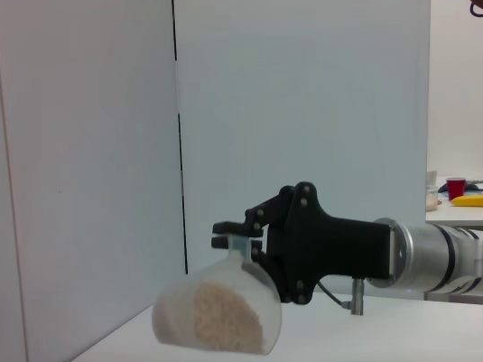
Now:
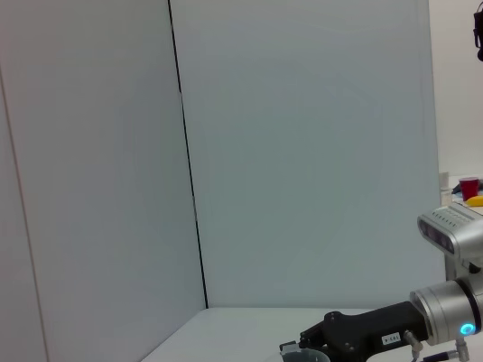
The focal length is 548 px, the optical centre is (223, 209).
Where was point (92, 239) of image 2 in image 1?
[76, 203]
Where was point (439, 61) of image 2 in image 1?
[436, 60]
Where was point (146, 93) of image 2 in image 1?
[141, 61]
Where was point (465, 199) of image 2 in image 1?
[450, 199]
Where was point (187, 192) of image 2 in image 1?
[175, 166]
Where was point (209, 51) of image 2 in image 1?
[208, 24]
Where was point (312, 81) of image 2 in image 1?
[309, 63]
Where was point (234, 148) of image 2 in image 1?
[226, 125]
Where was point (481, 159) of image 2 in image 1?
[470, 161]
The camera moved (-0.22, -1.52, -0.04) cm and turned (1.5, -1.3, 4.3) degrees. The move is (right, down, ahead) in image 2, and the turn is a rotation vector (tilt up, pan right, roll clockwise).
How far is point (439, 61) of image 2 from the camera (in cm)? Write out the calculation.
Match in image 1: (436, 60)
Lens distortion: small
With the camera's turn undone = (436, 60) rotated by (-1.5, 1.3, -4.3) degrees = (438, 58)
Parallax in y = 58 - 61 = -3 px, too small to triangulate
Depth by eye: about 251.7 cm
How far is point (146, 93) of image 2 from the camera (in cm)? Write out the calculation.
Match in image 1: (141, 61)
Lens distortion: small
With the camera's turn undone = (141, 61) rotated by (-1.5, 1.3, -4.3) degrees = (144, 83)
Parallax in y = 83 - 93 = -10 px
Pixels from centre = 83 - 209 = -126 px
Depth = (focal length * move down - pixels from centre * move ahead) / parallax = (548 * (-1.52) - (-126) * (-0.04)) / (-10) = (-832.96 - 5.04) / (-10) = -838 / (-10) = 83.8 cm
